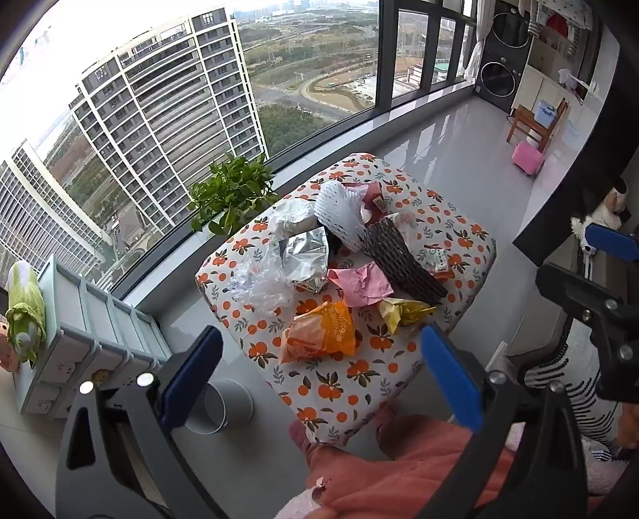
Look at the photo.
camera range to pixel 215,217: 1160 millimeters.
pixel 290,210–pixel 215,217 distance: 770 millimeters.
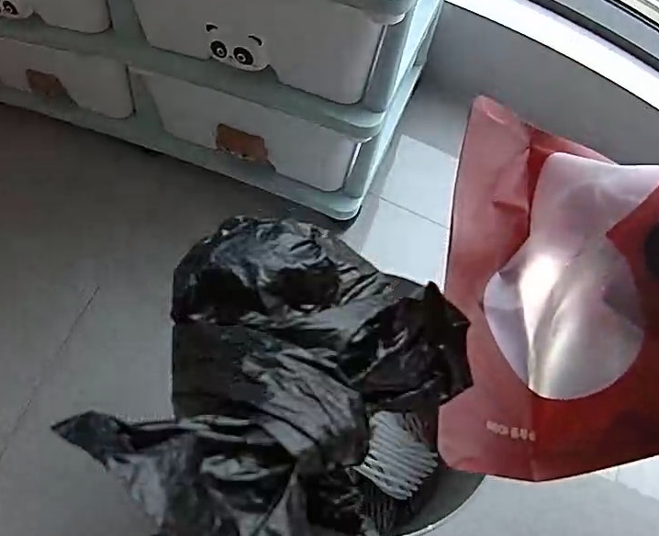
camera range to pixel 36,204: 773 millimeters.
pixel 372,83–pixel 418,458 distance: 374 millimeters.
